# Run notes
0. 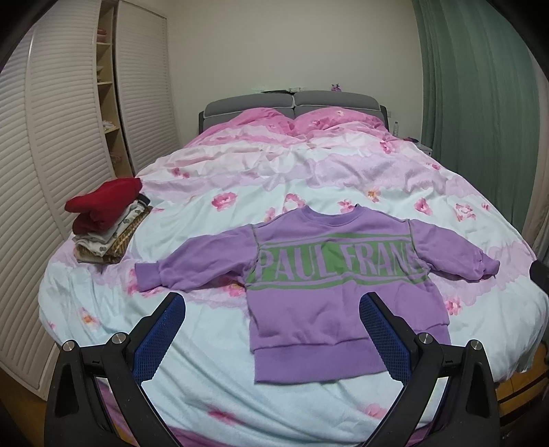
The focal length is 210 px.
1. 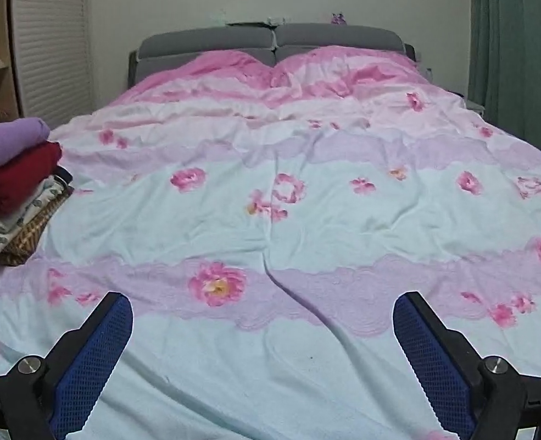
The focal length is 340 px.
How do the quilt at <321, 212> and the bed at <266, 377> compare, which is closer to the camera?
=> bed
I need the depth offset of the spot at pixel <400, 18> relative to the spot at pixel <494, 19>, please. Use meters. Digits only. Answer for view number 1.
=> 0.40
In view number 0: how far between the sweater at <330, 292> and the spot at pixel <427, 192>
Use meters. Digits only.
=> 0.48
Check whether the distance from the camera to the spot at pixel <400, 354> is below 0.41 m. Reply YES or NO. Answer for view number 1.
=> YES
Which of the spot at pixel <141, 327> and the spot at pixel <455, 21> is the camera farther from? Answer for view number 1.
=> spot at pixel <455, 21>
